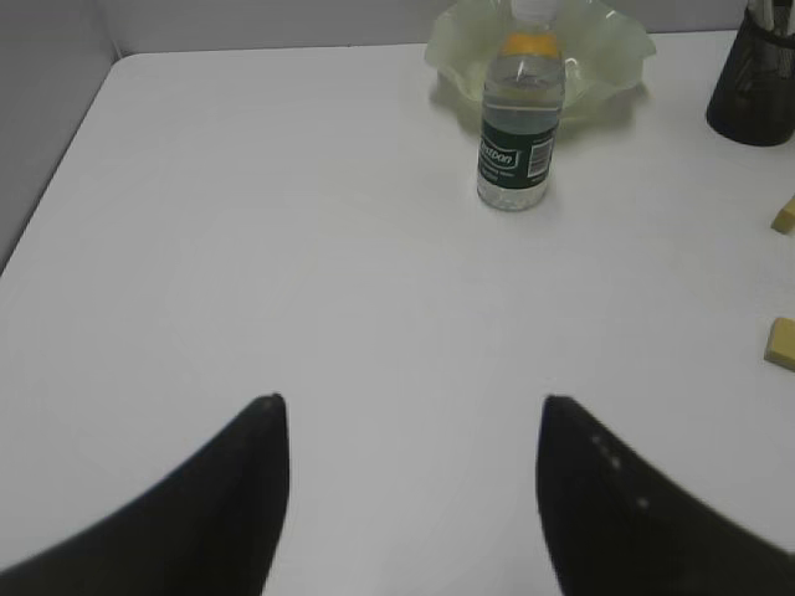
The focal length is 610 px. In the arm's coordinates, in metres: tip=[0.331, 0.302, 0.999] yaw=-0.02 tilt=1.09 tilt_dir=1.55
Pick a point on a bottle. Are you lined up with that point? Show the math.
Bottle: at (526, 77)
Spot straight below the gripper: below the image
Error right in the image ≈ 0.083 m
Error up in the image ≈ 0.328 m
Image right, in the arm's axes = (cos(yaw), sin(yaw)) = (cos(-0.02), sin(-0.02)) = (1.000, -0.020)
Image up, in the arm's axes = (-sin(yaw), cos(yaw)) = (0.020, 1.000)
Move = error right * image right + error up * image up = 0.083 * (1.000, -0.020) + 0.328 * (0.020, 1.000) = (0.090, 0.326) m
Target = tip + move = (0.331, 0.302) + (0.090, 0.326) = (0.421, 0.628) m
Distance to move = sqrt(0.090^2 + 0.326^2) = 0.338 m
Lined up (within 0.02 m)? 0.338 >= 0.02, so no
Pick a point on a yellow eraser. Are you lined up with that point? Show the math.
Yellow eraser: at (779, 353)
Spot straight below the gripper: below the image
Error right in the image ≈ 0.243 m
Error up in the image ≈ 0.172 m
Image right, in the arm's axes = (cos(yaw), sin(yaw)) = (cos(-0.02), sin(-0.02)) = (1.000, -0.020)
Image up, in the arm's axes = (-sin(yaw), cos(yaw)) = (0.020, 1.000)
Move = error right * image right + error up * image up = 0.243 * (1.000, -0.020) + 0.172 * (0.020, 1.000) = (0.246, 0.167) m
Target = tip + move = (0.331, 0.302) + (0.246, 0.167) = (0.577, 0.469) m
Distance to move = sqrt(0.246^2 + 0.167^2) = 0.297 m
Lined up (within 0.02 m)? 0.297 >= 0.02, so no
